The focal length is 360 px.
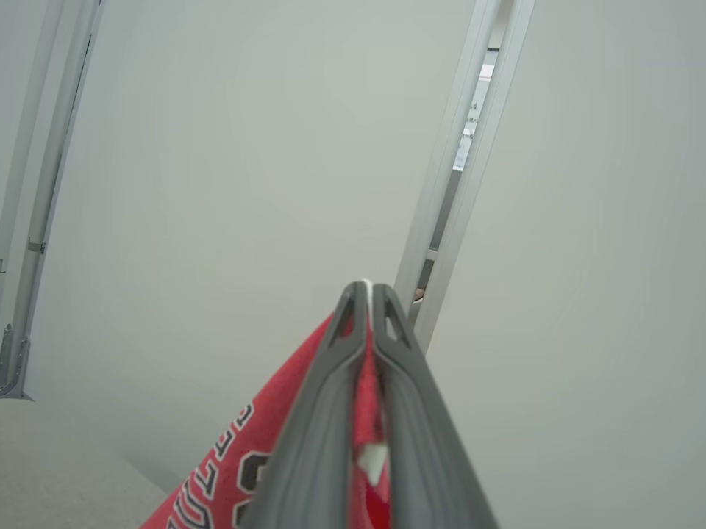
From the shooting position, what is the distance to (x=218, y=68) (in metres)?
0.591

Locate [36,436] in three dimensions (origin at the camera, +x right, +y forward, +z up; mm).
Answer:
(-423, 473, -230)

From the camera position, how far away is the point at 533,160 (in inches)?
17.21

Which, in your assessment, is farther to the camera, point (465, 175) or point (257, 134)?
point (257, 134)

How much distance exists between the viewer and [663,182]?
0.394 m

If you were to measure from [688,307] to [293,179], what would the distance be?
20.39 inches

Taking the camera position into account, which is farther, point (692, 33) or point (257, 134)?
point (257, 134)

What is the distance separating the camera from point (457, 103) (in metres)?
0.464

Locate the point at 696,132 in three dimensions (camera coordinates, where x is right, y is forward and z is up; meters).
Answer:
(0.381, 0.383, 0.147)

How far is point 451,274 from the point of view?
47.2 cm

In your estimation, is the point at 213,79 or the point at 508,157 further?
the point at 213,79

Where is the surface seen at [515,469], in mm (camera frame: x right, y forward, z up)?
(204, 450, -258)

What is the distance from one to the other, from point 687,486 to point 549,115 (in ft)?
1.494

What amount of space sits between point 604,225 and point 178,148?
64.9 cm

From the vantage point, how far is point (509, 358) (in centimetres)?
44.9

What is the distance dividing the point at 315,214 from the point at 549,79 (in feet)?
1.141

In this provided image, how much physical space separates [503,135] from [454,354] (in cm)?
28.5

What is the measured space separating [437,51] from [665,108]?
276mm

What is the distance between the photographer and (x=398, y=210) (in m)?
0.495

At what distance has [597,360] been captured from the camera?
16.32 inches

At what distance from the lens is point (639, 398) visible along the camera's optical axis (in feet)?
1.312
